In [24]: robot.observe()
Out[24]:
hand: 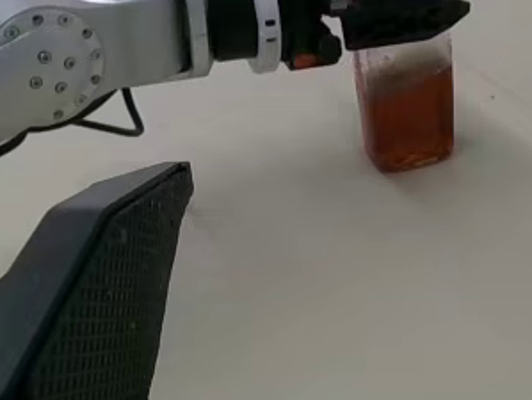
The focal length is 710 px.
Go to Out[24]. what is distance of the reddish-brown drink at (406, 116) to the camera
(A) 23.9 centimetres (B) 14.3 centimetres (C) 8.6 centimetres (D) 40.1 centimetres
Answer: (D)
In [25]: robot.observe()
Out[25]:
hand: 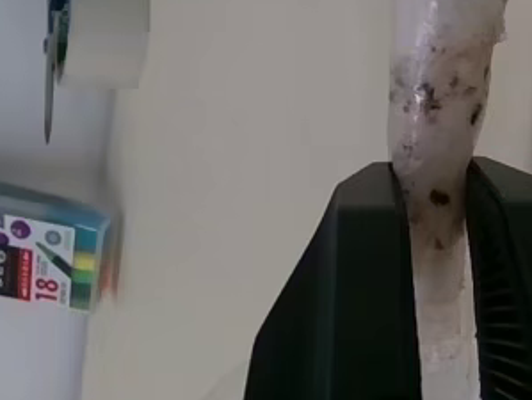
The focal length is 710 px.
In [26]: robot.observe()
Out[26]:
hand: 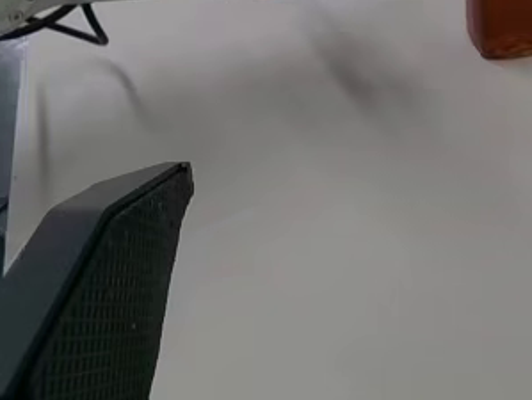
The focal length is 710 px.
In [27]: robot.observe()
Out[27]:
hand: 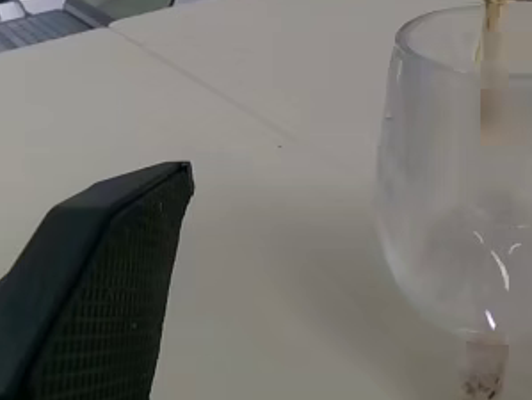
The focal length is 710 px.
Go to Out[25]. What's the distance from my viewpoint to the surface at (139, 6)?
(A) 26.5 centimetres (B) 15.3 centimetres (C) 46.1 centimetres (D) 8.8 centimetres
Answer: (C)
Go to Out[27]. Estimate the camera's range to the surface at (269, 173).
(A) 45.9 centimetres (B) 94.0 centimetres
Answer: (A)
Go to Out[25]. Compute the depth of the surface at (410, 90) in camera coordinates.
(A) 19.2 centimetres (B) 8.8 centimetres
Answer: (B)
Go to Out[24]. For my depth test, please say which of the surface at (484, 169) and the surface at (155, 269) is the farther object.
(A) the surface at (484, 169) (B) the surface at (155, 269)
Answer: (A)
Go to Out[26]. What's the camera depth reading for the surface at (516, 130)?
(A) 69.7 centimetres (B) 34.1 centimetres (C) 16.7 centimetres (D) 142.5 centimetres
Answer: (B)
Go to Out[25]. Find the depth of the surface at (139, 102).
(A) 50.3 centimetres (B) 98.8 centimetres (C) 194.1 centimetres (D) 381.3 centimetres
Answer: (A)
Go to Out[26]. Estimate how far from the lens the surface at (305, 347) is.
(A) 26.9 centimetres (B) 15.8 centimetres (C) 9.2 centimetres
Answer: (A)
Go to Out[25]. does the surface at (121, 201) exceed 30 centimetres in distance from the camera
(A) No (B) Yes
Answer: (B)
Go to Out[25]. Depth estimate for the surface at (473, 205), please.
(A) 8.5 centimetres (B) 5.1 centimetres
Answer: (A)
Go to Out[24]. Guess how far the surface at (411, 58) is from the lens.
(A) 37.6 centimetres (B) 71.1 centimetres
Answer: (A)
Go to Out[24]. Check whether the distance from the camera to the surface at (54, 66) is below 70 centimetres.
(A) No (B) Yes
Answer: (B)
